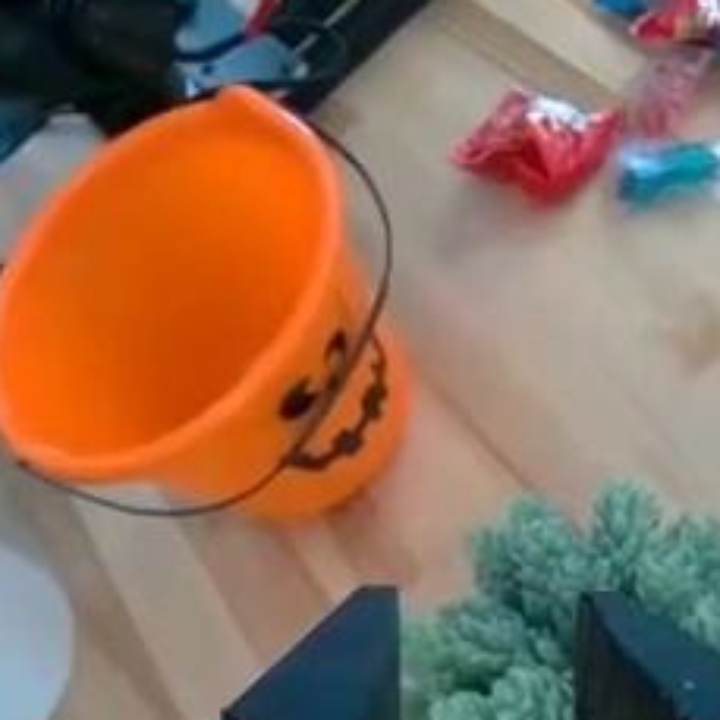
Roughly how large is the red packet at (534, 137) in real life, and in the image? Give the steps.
True size ≈ 6.1 cm
Endpoints: (489, 118), (599, 166)
Size in pixels = √((599 - 489)² + (166 - 118)²) = 120 px
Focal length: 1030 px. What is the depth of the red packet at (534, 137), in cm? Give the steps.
Depth = focal length · true size / size in pixels = 1030 · 6.1 / 120 = 52.4 cm
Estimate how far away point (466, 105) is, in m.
0.549
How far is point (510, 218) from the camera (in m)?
0.505
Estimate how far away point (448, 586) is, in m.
0.441
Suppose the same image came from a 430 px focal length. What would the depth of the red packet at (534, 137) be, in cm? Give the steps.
Depth = focal length · true size / size in pixels = 430 · 6.1 / 120 = 21.9 cm
